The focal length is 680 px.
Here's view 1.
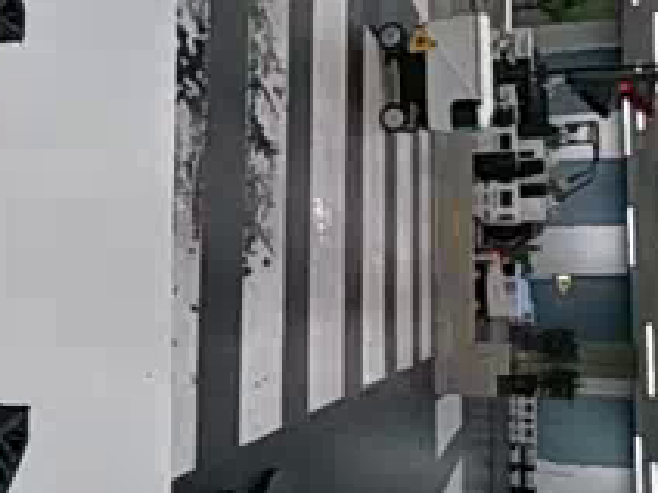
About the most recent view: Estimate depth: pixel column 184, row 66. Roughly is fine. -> 7 ft.
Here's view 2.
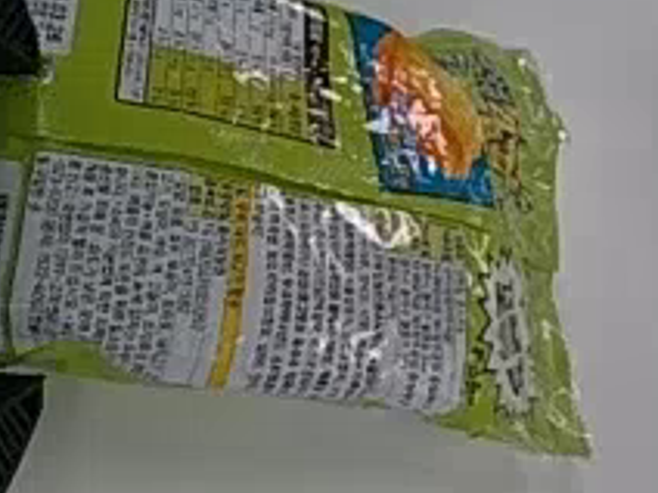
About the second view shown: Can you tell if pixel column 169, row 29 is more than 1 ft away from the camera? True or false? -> False.
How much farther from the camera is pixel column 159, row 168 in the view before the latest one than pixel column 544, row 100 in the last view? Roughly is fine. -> 1 ft.
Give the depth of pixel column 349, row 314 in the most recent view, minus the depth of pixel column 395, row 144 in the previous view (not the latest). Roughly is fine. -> -16 ft.
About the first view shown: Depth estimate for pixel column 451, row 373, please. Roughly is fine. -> 21 ft.
